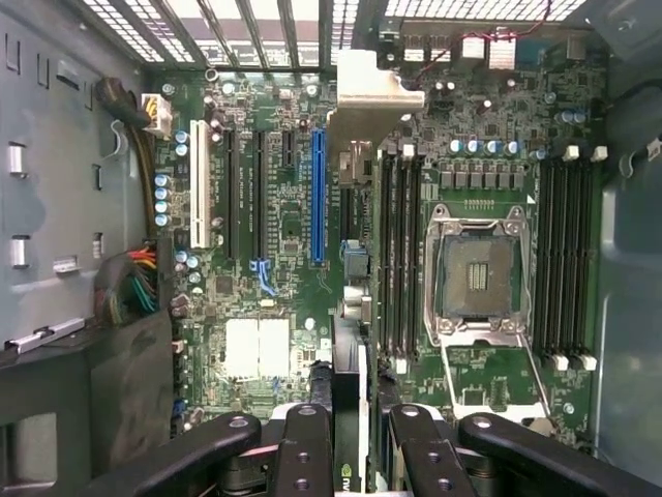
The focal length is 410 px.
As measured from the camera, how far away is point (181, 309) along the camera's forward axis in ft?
0.94

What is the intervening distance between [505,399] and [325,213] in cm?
19.2

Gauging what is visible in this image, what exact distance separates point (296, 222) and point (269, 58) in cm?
10.9

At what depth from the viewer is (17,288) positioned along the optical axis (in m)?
0.17

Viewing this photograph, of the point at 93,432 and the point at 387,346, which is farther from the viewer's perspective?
the point at 387,346

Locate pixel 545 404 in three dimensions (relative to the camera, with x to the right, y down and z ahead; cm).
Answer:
(13.6, 9.5, 25.4)

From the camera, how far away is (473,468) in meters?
0.09

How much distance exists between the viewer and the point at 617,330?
281 mm

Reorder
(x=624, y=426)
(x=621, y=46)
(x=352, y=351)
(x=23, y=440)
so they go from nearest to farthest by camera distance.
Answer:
(x=352, y=351) < (x=23, y=440) < (x=621, y=46) < (x=624, y=426)

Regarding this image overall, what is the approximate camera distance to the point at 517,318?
29.7 centimetres

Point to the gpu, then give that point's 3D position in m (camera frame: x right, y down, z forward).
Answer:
(348, 393), at (0.006, 0.045, 0.130)

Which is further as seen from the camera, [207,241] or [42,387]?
[207,241]

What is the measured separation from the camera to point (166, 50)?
25.0 centimetres

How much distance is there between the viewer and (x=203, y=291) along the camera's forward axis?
29.1 centimetres

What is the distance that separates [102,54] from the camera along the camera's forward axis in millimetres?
230

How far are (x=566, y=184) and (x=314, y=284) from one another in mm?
194

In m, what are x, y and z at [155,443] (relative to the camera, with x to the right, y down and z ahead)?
(-0.108, 0.118, 0.249)

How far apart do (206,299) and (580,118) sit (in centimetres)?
29.5
